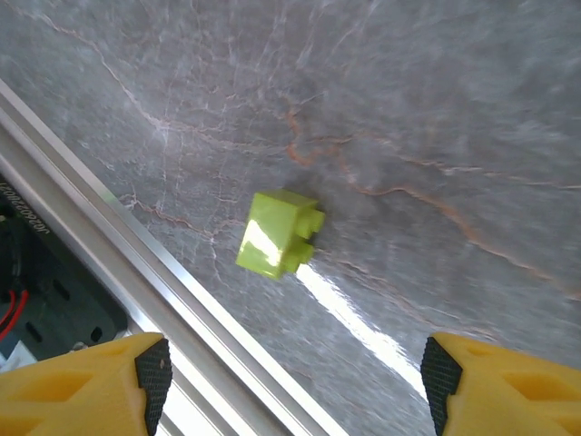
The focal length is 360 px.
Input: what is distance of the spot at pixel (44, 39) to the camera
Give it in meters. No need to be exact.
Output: I'd estimate 0.20 m.
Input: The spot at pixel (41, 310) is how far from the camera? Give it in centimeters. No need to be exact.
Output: Depth: 21 cm.
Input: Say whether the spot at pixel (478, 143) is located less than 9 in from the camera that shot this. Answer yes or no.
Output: Yes.
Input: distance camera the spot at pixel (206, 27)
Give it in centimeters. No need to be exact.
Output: That's 17 cm.
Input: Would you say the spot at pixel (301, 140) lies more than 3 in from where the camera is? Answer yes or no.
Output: Yes.
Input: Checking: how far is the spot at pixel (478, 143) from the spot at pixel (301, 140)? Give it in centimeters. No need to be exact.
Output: About 7 cm.
